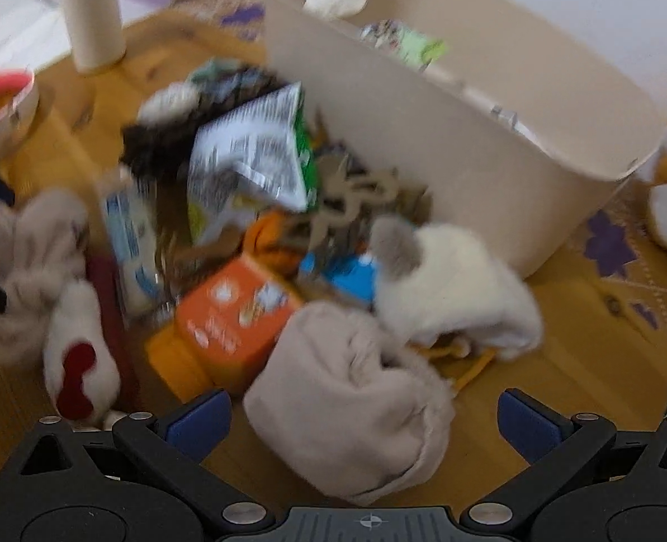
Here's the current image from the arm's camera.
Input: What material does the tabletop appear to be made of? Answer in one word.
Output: Wood
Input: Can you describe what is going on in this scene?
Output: A gripper with dark blue pads is positioned over a cluttered table, with a bundled beige cloth between its fingers. Around it are an orange package, a shiny packet, soft fabric items and other odds and ends. A large cream container stands behind the pile.
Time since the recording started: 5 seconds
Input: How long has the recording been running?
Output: 5 seconds
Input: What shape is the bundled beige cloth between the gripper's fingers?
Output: It is a roughly rounded, crumpled lump with soft folds.
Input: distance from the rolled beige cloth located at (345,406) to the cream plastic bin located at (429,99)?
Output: 0.157m
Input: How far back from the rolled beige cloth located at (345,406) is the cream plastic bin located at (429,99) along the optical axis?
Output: 0.056m
